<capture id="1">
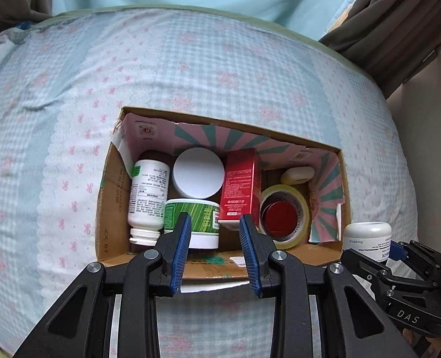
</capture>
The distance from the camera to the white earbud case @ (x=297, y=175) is 30.5cm.
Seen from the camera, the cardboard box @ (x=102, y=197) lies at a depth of 16.0cm.
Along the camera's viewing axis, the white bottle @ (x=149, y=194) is 21.7cm out.
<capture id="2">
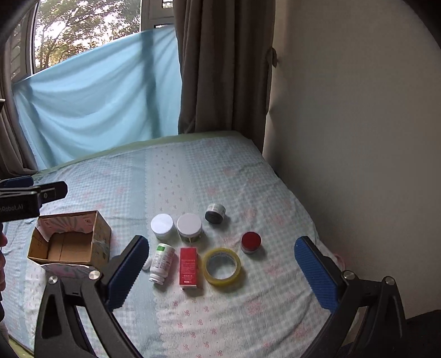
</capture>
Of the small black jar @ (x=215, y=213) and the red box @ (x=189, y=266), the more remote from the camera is the small black jar.
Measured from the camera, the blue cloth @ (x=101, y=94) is 76.2cm away.
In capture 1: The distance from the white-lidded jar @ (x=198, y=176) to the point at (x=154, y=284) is 18.6cm.
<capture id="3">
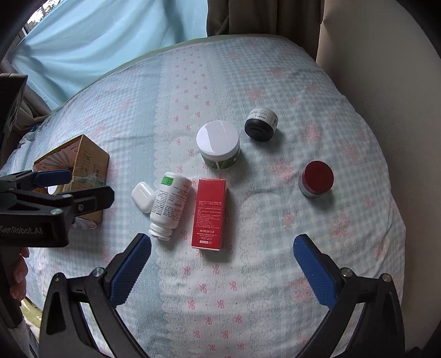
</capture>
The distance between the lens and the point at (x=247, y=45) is 40.6cm.
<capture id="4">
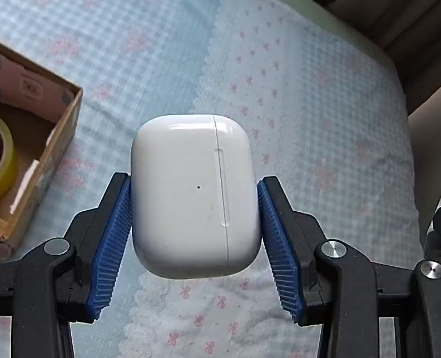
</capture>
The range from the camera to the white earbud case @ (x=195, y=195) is 10.5cm.
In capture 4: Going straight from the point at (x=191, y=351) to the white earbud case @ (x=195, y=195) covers 33.1cm.
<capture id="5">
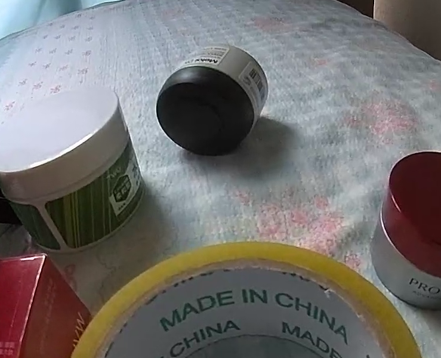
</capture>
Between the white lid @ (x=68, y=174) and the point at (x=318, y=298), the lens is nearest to the point at (x=318, y=298).
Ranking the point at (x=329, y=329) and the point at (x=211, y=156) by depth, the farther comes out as the point at (x=211, y=156).
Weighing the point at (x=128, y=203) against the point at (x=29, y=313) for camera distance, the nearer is the point at (x=29, y=313).
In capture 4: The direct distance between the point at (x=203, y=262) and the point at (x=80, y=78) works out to 37.7cm.
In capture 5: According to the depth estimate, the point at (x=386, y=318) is 8.5cm from the camera.
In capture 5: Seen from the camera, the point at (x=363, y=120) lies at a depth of 21.7cm.
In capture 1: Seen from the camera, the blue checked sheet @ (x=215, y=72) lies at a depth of 35.0cm.
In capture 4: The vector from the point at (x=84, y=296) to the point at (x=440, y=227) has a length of 20.4cm.
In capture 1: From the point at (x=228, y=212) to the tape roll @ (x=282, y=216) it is 8.9cm.
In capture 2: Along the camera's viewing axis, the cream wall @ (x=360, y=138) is 40.3cm out.
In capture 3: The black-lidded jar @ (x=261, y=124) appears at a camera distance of 25.8cm.
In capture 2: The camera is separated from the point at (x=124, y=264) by 7.4cm.
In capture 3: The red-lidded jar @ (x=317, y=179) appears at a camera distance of 22.7cm.
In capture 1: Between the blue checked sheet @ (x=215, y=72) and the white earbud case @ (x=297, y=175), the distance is 25.5cm.
